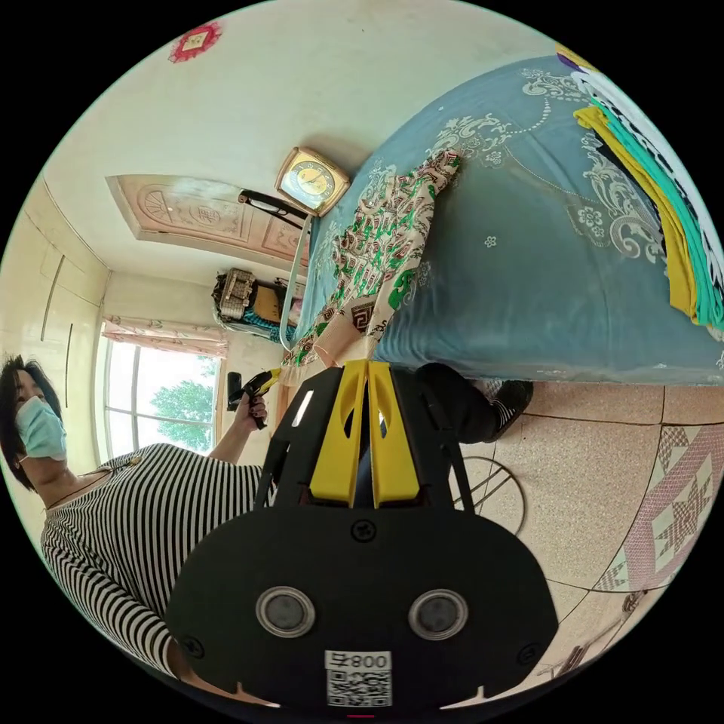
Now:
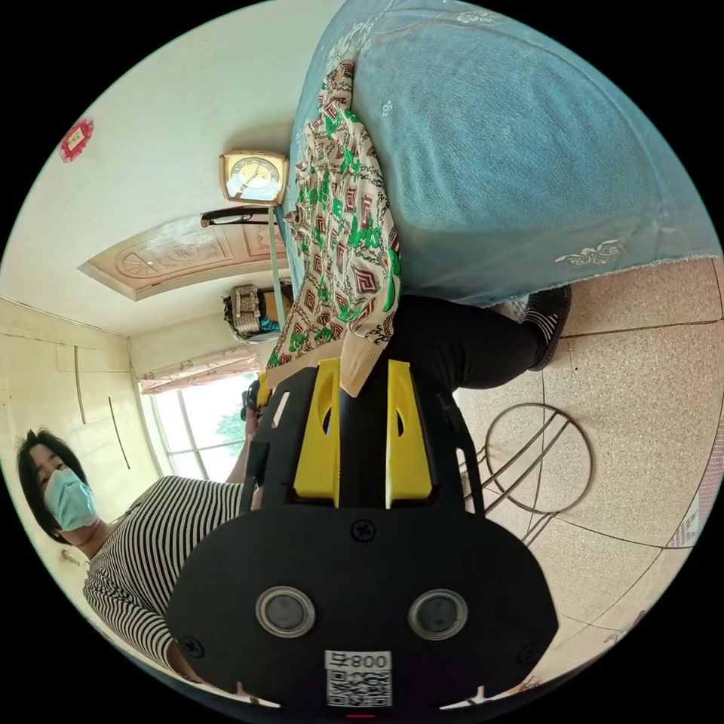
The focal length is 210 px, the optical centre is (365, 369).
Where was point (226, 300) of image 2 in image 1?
[220, 277]
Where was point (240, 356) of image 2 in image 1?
[211, 336]
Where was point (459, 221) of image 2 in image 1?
[502, 345]
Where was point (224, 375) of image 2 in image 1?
[188, 349]
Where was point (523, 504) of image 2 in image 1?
hidden
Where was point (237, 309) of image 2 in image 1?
[229, 291]
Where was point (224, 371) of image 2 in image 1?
[190, 345]
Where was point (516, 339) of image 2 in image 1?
[491, 408]
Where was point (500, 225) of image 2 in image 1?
[520, 355]
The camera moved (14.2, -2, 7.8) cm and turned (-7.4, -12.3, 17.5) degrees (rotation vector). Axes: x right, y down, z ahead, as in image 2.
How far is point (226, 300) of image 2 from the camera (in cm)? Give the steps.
In image 1: (220, 277)
Lens distortion: too large to triangulate
Estimated depth ≈ 216.1 cm
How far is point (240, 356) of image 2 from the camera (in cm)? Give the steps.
In image 1: (211, 336)
Lens distortion: too large to triangulate
Estimated depth ≈ 273.6 cm
